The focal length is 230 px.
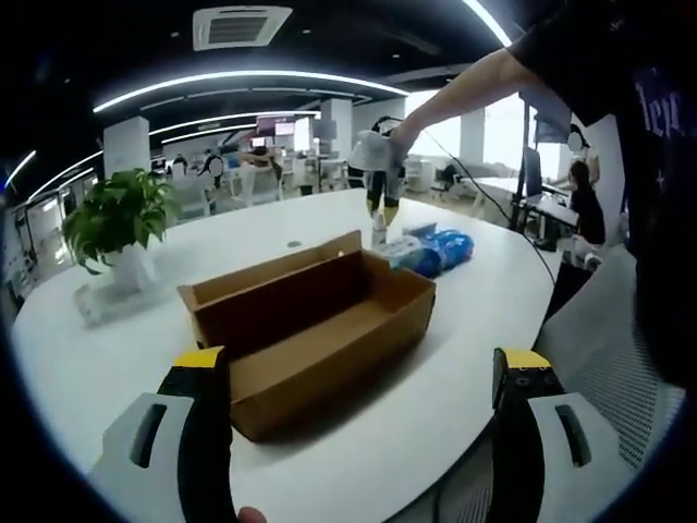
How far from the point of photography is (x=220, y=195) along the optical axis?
2.477 metres

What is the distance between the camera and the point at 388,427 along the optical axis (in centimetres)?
19.6

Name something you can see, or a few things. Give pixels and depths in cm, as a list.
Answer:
- pack (430,251): 46.7 cm

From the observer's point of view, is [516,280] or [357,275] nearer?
[357,275]

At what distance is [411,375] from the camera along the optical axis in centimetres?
26.1

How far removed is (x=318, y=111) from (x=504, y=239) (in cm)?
706.2

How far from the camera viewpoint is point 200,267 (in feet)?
1.648

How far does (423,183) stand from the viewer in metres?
4.897

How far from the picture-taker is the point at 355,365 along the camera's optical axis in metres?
0.225

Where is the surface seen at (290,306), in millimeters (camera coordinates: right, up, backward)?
(-101, -81, -325)

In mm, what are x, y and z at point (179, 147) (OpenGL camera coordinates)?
(-4913, 2853, -4404)

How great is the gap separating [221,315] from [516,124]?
17.716 ft

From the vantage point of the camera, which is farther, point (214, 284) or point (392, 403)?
point (214, 284)

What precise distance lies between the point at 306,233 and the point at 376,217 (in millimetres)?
284

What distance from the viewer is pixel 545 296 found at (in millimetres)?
379

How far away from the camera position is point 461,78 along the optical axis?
26.2 centimetres

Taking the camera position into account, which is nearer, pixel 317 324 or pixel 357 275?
pixel 317 324

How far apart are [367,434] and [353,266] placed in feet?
0.863
